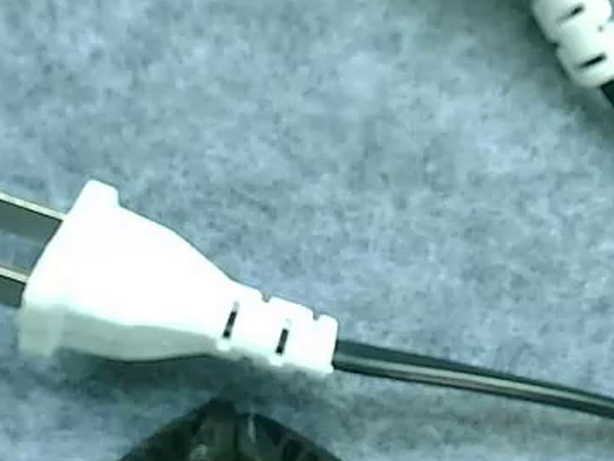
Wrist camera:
Of the loose plug @ 147,300 and the surface at 559,43, is the latter farther from the camera?
[A] Yes
[B] No
Answer:
A
the surface at 131,253 further from lens than the surface at 221,221
[A] Yes
[B] No
Answer:
B
Where along the depth axis is the surface at 258,382, counting from the camera?
[A] 215 mm
[B] 150 mm
Answer:
B
